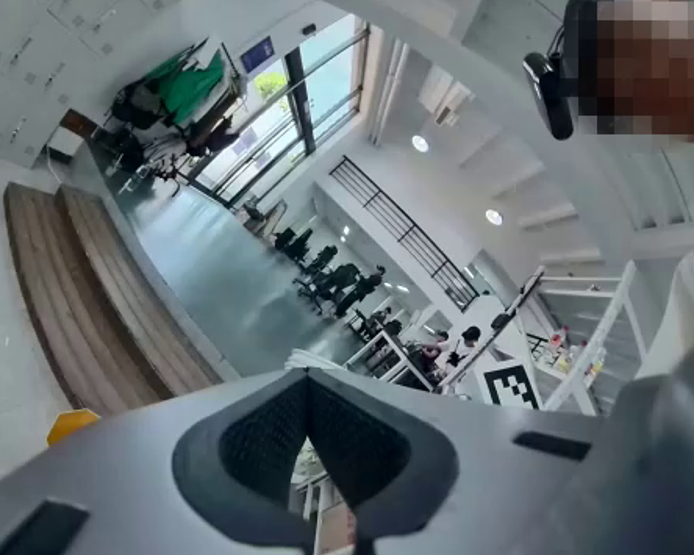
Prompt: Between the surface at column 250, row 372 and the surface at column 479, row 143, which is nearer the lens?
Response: surface at column 250, row 372

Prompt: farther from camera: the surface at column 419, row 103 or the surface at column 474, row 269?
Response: surface at column 474, row 269

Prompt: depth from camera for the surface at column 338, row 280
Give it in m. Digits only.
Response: 4.58

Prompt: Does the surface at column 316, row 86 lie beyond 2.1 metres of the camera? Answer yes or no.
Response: yes

